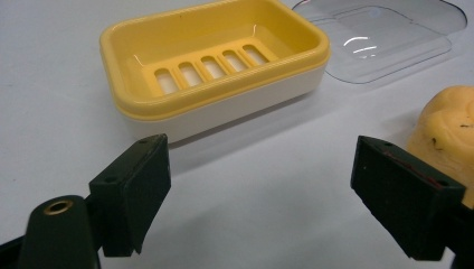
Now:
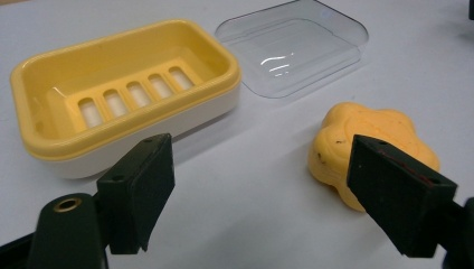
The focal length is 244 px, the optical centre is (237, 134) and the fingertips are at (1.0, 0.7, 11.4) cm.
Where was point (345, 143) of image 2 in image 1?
[472, 128]
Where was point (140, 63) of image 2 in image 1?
[215, 38]
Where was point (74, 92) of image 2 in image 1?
[151, 62]
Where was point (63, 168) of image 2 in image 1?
[143, 129]
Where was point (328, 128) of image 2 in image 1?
[441, 112]
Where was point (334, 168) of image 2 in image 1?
[454, 157]
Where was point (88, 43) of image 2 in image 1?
[171, 12]
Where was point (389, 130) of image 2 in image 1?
out of view
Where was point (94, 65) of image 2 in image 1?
[172, 36]
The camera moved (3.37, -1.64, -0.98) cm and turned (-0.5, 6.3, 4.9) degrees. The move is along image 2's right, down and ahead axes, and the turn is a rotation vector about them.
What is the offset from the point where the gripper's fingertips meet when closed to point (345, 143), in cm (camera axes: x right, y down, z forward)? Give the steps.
Same point in image 1: (472, 128)
Lens distortion: small
With the camera's turn undone = (472, 128) rotated by (0.5, -6.3, -4.9) degrees = (424, 109)
Disparity in x = 424 - 345 = 79 px
Pixels from centre = 424 - 237 = 187 px
Depth = (focal length * move right - pixels from centre * move ahead) / disparity = (244 * 3.37 - 187 * (-0.98)) / 79 = (822.28 - (-183.26)) / 79 = 1005.54 / 79 = 12.7 cm
Right of the camera = (x - centre x) * depth / focal length = (345 - 237) * 12.7 / 244 = 5.6 cm
Down from the camera = (y - centre y) * depth / focal length = (143 - 134) * 12.7 / 244 = 0.5 cm
Offset = (right, down, depth) - fingertips = (5.6, 0.5, 12.7) - (1.0, 0.7, 11.4) = (4.6, -0.2, 1.3) cm
Between the fingers? maybe
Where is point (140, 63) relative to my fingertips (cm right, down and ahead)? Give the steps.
Same point in image 1: (215, 38)
Lens distortion: small
With the camera's turn undone = (215, 38) rotated by (0.5, -6.3, -4.9) degrees = (179, 37)
Disparity in x = 179 - 140 = 39 px
Pixels from centre = 179 - 237 = -58 px
Depth = (focal length * move right - pixels from centre * move ahead) / disparity = (244 * 3.37 - (-58) * (-0.98)) / 39 = (822.28 - 56.84) / 39 = 765.44 / 39 = 19.6 cm
Right of the camera = (x - centre x) * depth / focal length = (140 - 237) * 19.6 / 244 = -7.8 cm
Down from the camera = (y - centre y) * depth / focal length = (63 - 134) * 19.6 / 244 = -5.7 cm
Offset = (right, down, depth) - fingertips = (-7.8, -5.7, 19.6) - (1.0, 0.7, 11.4) = (-8.8, -6.4, 8.2) cm
Between the fingers? no
